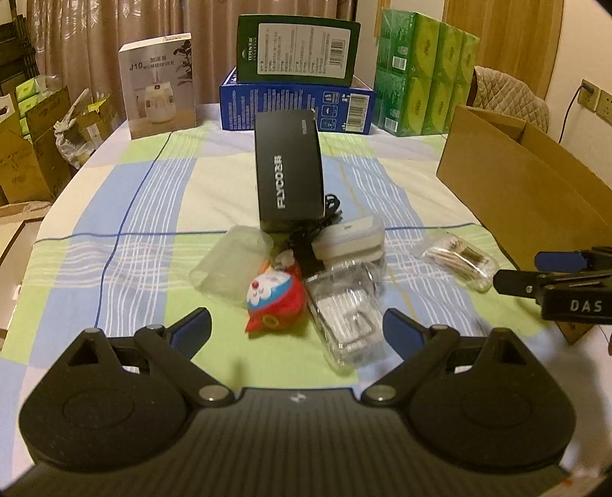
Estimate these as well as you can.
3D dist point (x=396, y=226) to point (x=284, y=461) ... 31.2 centimeters
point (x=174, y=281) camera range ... 24.7 centimeters
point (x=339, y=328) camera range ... 20.0 centimeters
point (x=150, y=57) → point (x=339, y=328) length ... 50.3 centimeters
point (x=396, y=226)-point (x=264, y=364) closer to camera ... point (x=264, y=364)
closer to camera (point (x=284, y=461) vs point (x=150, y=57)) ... point (x=284, y=461)
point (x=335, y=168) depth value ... 40.5 centimeters
